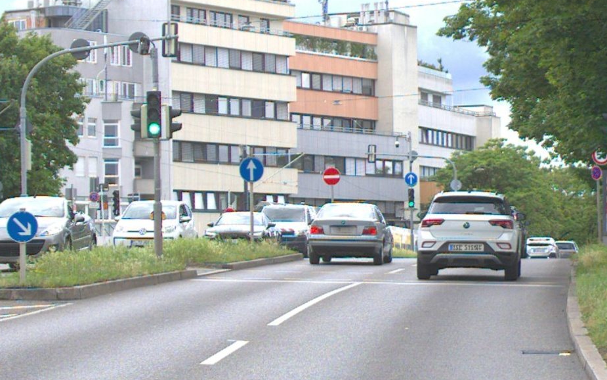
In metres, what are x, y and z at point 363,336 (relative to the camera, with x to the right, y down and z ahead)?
(0.62, 1.49, 23.03)

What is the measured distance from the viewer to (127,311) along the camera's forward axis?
88.0 ft

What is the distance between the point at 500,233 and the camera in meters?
38.4

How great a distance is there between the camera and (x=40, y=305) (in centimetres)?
2770

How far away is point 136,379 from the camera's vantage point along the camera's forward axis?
57.8 ft

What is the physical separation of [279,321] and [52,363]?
7.04 meters

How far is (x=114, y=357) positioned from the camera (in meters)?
19.6

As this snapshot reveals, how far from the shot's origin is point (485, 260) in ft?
126

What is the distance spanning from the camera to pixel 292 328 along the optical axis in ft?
79.8

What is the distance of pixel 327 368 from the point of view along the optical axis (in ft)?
61.7

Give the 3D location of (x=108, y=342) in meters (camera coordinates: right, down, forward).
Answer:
(-1.86, 1.44, 21.45)

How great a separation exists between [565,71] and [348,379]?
38.8 meters

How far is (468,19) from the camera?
45717mm

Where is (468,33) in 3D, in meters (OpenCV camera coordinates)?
(3.35, -3.17, 45.70)
